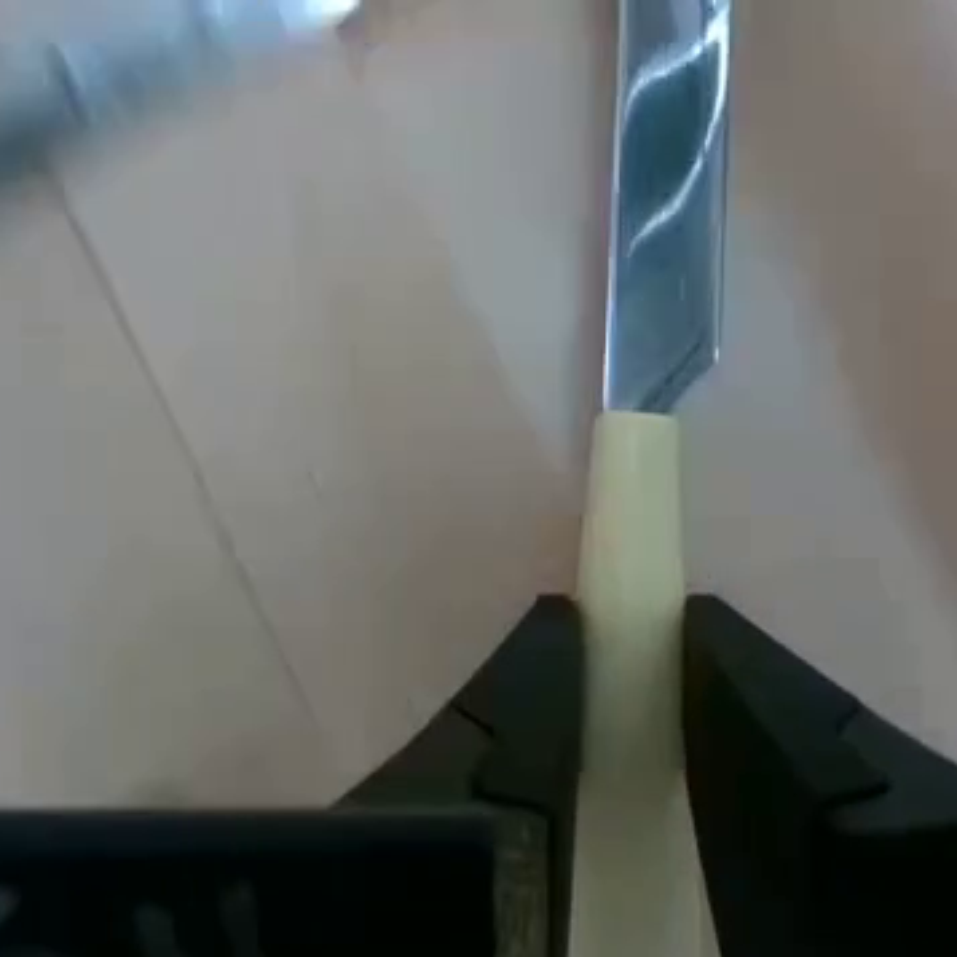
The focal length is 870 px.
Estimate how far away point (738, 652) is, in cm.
8.7
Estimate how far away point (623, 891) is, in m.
0.101
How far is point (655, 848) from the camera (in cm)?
10.2
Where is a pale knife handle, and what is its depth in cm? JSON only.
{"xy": [639, 923], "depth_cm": 10.2}
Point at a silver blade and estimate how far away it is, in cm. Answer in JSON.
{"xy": [663, 347], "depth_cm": 12.3}
